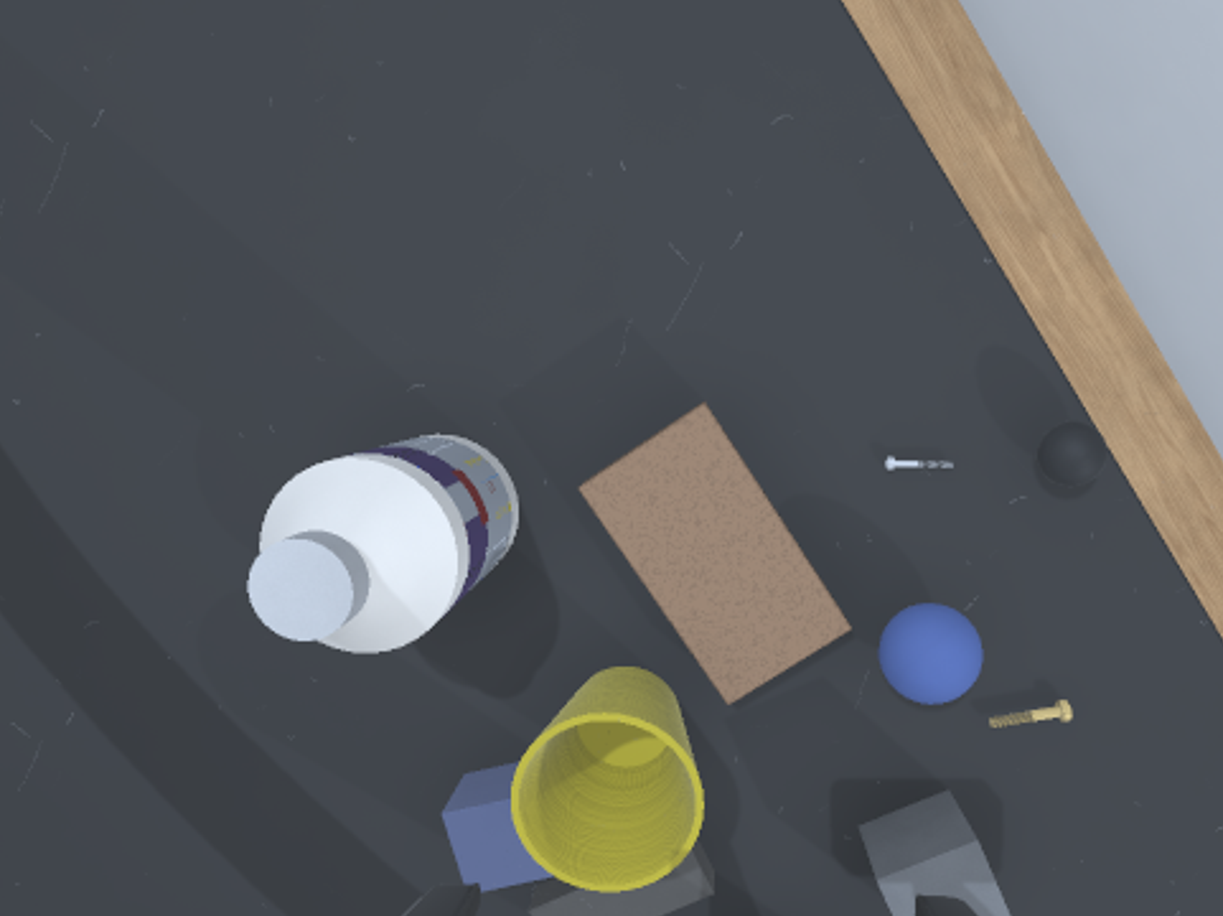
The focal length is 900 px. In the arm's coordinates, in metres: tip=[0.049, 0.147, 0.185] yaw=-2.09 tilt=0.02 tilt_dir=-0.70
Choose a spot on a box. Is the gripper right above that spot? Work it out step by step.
Box: pixel (715, 553)
Where the gripper would land: (700, 581)
Gap right in the picture ≈ 0.006 m
Gap up in the picture ≈ 0.012 m
Picture right, in the arm's axes = (cos(yaw), sin(yaw)) = (cos(-2.09), sin(-2.09)) = (-0.496, -0.868)
Picture up, in the arm's axes = (-sin(yaw), cos(yaw)) = (0.868, -0.496)
Move = gap right × picture right + gap up × picture up = 0.006 × (-0.496, -0.868) + 0.012 × (0.868, -0.496) = (0.007, -0.011) m
New position = tip + move = (0.049, 0.147) + (0.007, -0.011) = (0.056, 0.136) m
Length of the move = √(0.007² + (-0.011)²) = 0.013 m
Lined up (within 0.02 m)? 0.013 < 0.02, so yes
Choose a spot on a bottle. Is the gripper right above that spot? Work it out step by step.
Bottle: pixel (382, 543)
Where the gripper would land: (700, 581)
Gap right in the picture ≈ -0.098 m
Gap up in the picture ≈ 0.034 m
Picture right, in the arm's axes = (cos(yaw), sin(yaw)) = (cos(-2.09), sin(-2.09)) = (-0.496, -0.868)
Picture up, in the arm's axes = (-sin(yaw), cos(yaw)) = (0.868, -0.496)
Move = gap right × picture right + gap up × picture up = -0.098 × (-0.496, -0.868) + 0.034 × (0.868, -0.496) = (0.078, 0.068) m
New position = tip + move = (0.049, 0.147) + (0.078, 0.068) = (0.127, 0.215) m
Length of the move = √(0.078² + 0.068²) = 0.103 m
Lined up (within 0.02 m)? 0.103 ≥ 0.02, so no
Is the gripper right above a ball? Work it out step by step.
Ball: pixel (931, 652)
Where the gripper would land: (700, 581)
Gap right in the picture ≈ 0.094 m
Gap up in the picture ≈ -0.023 m
Picture right, in the arm's axes = (cos(yaw), sin(yaw)) = (cos(-2.09), sin(-2.09)) = (-0.496, -0.868)
Picture up, in the arm's axes = (-sin(yaw), cos(yaw)) = (0.868, -0.496)
Move = gap right × picture right + gap up × picture up = 0.094 × (-0.496, -0.868) + (-0.023) × (0.868, -0.496) = (-0.067, -0.070) m
New position = tip + move = (0.049, 0.147) + (-0.067, -0.070) = (-0.018, 0.077) m
Length of the move = √((-0.067)² + (-0.070)²) = 0.097 m
Lined up (within 0.02 m)? 0.097 ≥ 0.02, so no
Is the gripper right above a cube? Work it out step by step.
Cube: pixel (489, 830)
Where the gripper would land: (700, 581)
Gap right in the picture ≈ -0.088 m
Gap up in the picture ≈ -0.108 m
Picture right, in the arm's axes = (cos(yaw), sin(yaw)) = (cos(-2.09), sin(-2.09)) = (-0.496, -0.868)
Picture up, in the arm's axes = (-sin(yaw), cos(yaw)) = (0.868, -0.496)
Move = gap right × picture right + gap up × picture up = -0.088 × (-0.496, -0.868) + (-0.108) × (0.868, -0.496) = (-0.050, 0.130) m
New position = tip + move = (0.049, 0.147) + (-0.050, 0.130) = (-0.001, 0.277) m
Length of the move = √((-0.050)² + 0.130²) = 0.139 m
Lined up (within 0.02 m)? 0.139 ≥ 0.02, so no
